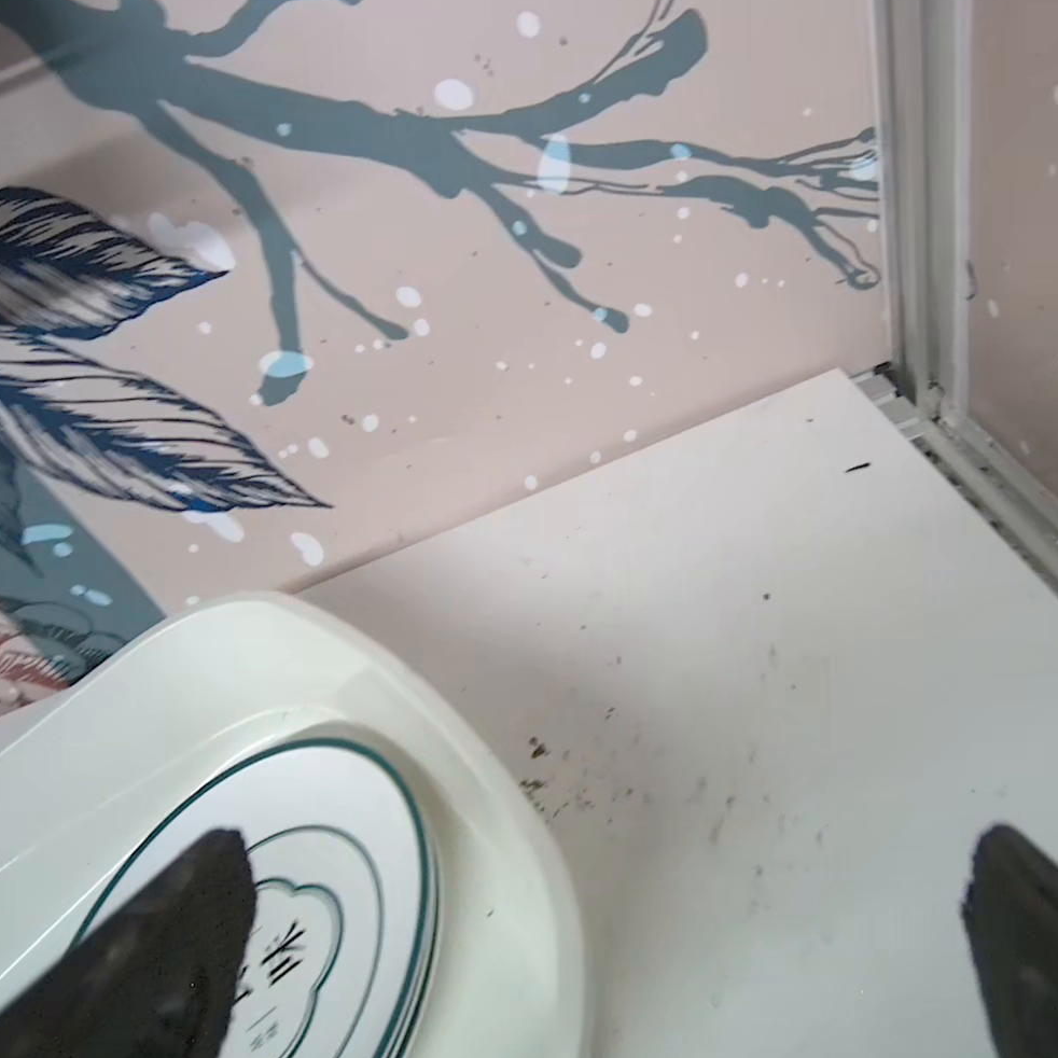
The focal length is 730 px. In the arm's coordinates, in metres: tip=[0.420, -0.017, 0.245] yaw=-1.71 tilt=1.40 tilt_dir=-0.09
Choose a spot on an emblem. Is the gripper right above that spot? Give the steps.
Emblem: at (339, 852)
Spot straight below the gripper: below the image
Gap right in the image ≈ -0.193 m
Gap up in the image ≈ 0.125 m
Image right, in the arm's axes = (cos(yaw), sin(yaw)) = (cos(-1.71), sin(-1.71)) = (-0.139, -0.990)
Image up, in the arm's axes = (-sin(yaw), cos(yaw)) = (0.990, -0.139)
Move = gap right × image right + gap up × image up = -0.193 × (-0.139, -0.990) + 0.125 × (0.990, -0.139) = (0.151, 0.174) m
Goal = tip + move = (0.420, -0.017) + (0.151, 0.174) = (0.571, 0.157) m
Length of the move = √(0.151² + 0.174²) = 0.230 m
Lined up (within 0.02 m)? 0.230 ≥ 0.02, so no
